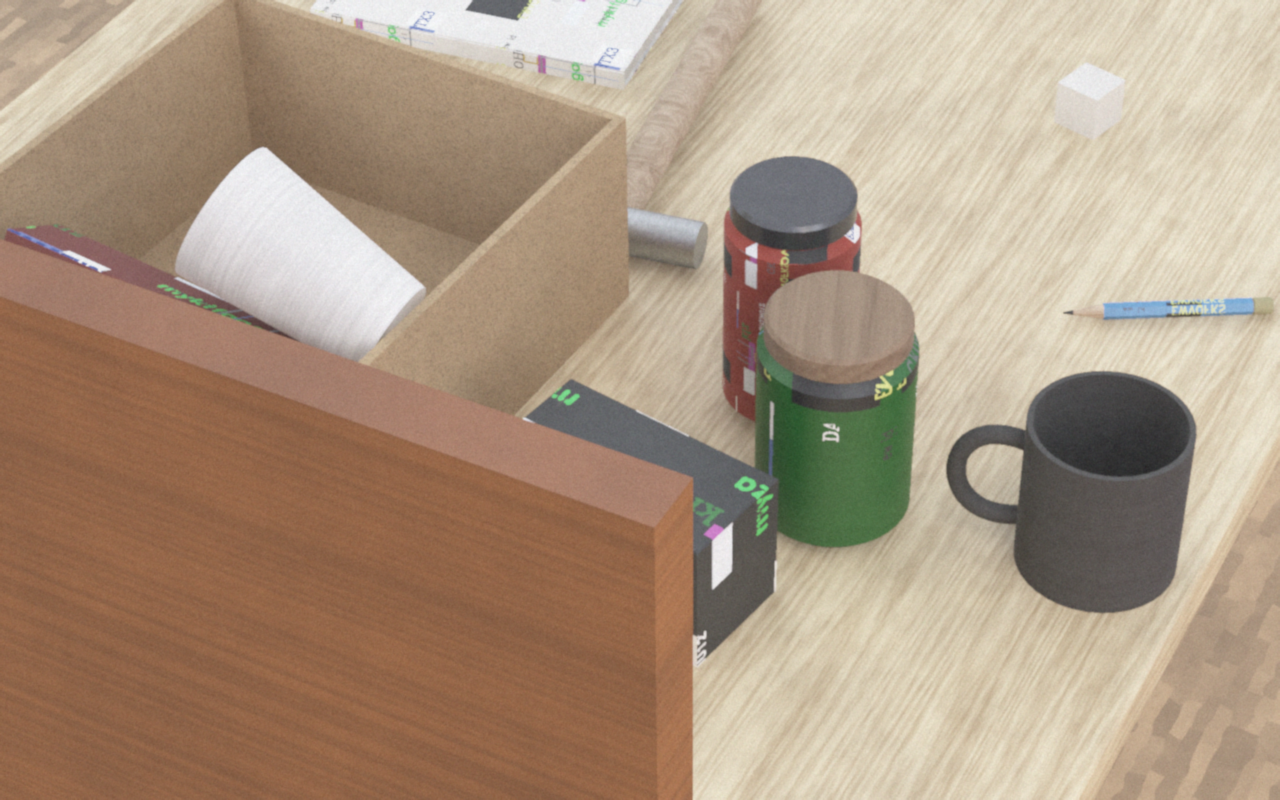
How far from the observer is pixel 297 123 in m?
1.643

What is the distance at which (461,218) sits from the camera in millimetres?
1615

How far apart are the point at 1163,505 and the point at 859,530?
0.502 ft

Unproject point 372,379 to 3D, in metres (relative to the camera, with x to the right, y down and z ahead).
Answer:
(-0.067, -0.005, 0.721)

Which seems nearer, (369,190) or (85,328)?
(85,328)

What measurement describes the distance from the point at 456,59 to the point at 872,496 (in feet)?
1.645

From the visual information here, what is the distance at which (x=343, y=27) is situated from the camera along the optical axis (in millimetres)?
1580

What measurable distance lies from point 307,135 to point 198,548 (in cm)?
89.5

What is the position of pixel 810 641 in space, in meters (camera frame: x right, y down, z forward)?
(0.082, 0.117, 1.381)

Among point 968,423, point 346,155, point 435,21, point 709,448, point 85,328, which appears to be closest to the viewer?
point 85,328

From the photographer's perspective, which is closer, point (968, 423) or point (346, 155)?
point (968, 423)

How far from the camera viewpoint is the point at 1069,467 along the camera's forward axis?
134.5 centimetres

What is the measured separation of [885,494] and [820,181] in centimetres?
16.3

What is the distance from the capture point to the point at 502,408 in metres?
1.496

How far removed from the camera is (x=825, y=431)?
1374 millimetres

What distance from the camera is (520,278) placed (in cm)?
146.5

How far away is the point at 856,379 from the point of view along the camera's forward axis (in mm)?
1357
